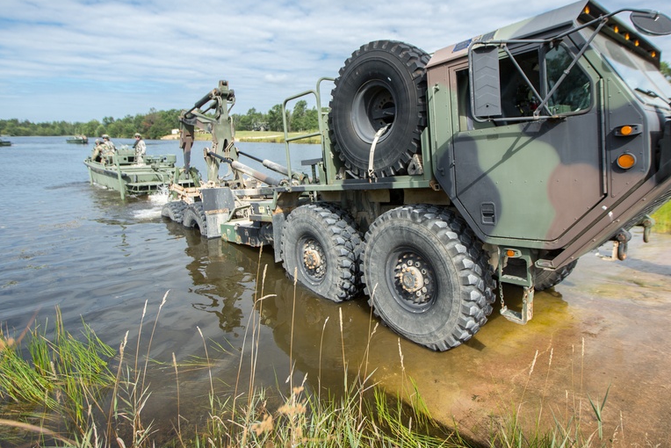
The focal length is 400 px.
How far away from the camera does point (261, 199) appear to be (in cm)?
884

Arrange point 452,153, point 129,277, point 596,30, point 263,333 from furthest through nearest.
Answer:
point 129,277 → point 263,333 → point 452,153 → point 596,30

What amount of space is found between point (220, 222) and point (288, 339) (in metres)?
5.06

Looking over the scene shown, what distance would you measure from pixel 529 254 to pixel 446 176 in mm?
1006

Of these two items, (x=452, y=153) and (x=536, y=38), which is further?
(x=452, y=153)

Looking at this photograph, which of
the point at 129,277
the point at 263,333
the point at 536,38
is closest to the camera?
the point at 536,38

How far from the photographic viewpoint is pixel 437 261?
3706 millimetres

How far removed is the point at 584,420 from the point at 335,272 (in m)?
2.93

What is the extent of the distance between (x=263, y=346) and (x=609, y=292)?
14.4 ft

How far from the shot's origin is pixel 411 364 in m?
3.81

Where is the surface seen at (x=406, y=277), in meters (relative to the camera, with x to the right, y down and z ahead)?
(0.71, 0.52, 4.03)

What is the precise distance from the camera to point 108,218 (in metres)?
12.8

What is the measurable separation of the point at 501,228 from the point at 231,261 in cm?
557

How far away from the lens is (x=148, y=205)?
1557cm

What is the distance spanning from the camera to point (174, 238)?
982 centimetres

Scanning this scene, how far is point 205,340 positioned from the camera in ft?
15.2

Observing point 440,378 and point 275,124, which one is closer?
point 440,378

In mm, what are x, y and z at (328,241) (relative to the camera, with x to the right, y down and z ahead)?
(-77, 202, 5055)

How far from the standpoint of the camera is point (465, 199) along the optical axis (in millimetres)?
3707

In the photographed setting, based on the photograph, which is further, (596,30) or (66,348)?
(66,348)

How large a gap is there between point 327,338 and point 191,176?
1165 centimetres

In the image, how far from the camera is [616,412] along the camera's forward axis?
9.63 ft

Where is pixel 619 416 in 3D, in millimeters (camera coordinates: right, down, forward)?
(2007, 1353, 2860)
